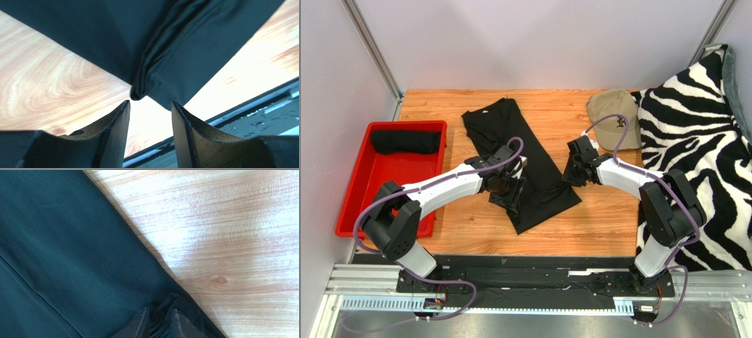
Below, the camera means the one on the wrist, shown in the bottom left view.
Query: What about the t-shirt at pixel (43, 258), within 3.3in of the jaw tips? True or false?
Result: false
